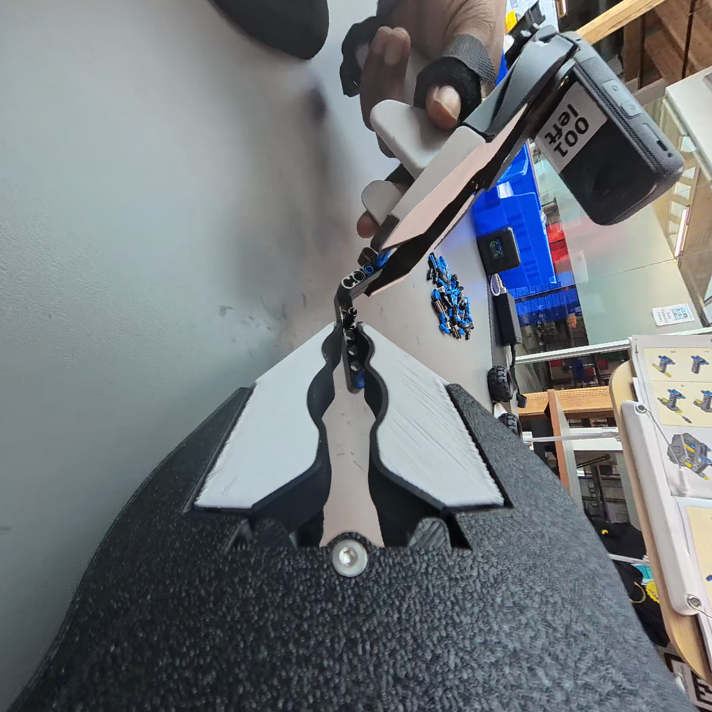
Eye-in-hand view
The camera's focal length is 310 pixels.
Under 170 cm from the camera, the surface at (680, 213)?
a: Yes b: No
b
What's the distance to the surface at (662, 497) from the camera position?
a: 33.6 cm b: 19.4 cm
a
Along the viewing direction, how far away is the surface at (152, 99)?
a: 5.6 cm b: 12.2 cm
b
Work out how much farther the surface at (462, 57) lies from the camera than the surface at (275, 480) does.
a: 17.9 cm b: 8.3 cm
b
